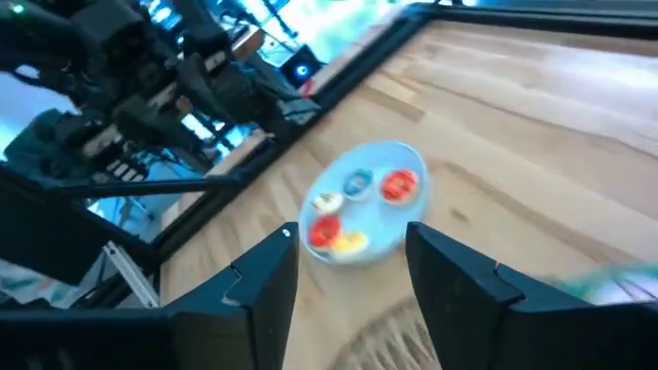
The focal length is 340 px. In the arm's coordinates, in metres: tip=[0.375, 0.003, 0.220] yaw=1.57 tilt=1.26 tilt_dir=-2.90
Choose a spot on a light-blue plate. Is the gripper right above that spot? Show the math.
Light-blue plate: at (365, 200)
Spot straight below the gripper: below the image
Error right in the image ≈ -0.106 m
Error up in the image ≈ 0.242 m
Image right, in the arm's axes = (cos(yaw), sin(yaw)) = (cos(1.57), sin(1.57)) = (0.001, 1.000)
Image up, in the arm's axes = (-sin(yaw), cos(yaw)) = (-1.000, 0.001)
Move = error right * image right + error up * image up = -0.106 * (0.001, 1.000) + 0.242 * (-1.000, 0.001) = (-0.242, -0.106) m
Goal = tip + move = (0.375, 0.003) + (-0.242, -0.106) = (0.133, -0.103) m
Distance to move = sqrt((-0.242)^2 + (-0.106)^2) = 0.264 m
Lined up (within 0.02 m)? 0.264 >= 0.02, so no
